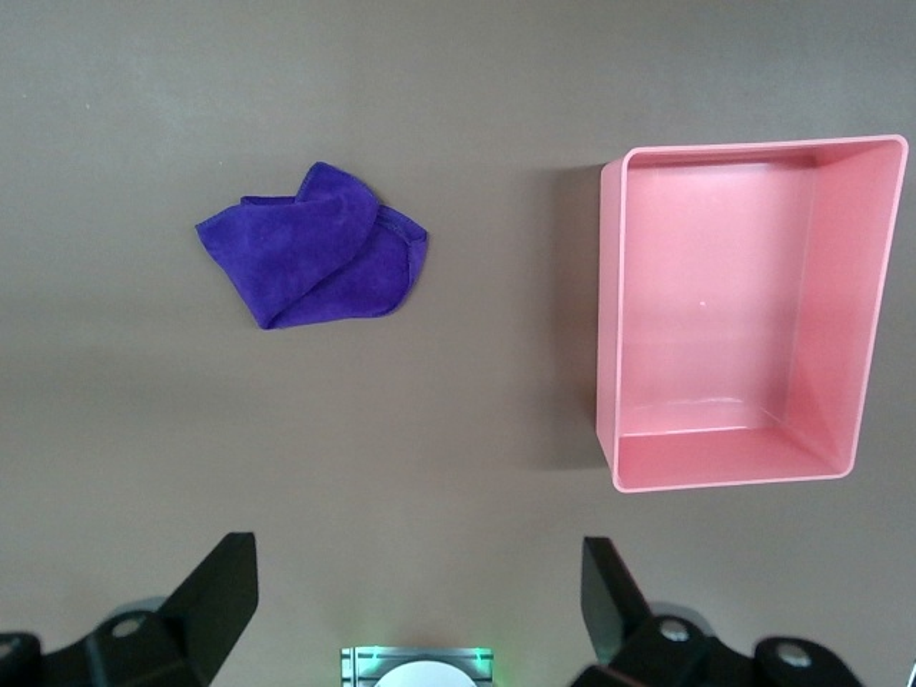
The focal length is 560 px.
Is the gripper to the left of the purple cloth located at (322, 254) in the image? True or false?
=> false
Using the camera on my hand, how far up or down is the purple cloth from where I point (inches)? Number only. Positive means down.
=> -4.1
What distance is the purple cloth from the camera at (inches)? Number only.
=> 21.0
